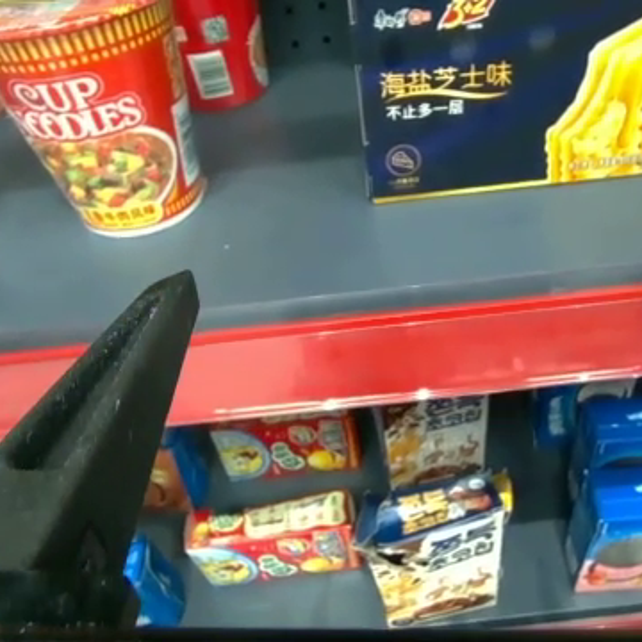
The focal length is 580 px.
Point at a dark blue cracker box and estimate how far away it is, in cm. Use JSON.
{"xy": [635, 434], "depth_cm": 52.8}
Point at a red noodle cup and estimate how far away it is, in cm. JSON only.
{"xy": [81, 61], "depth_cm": 23.3}
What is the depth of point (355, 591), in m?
0.58
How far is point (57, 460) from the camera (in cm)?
8.1
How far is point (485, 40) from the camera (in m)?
0.25
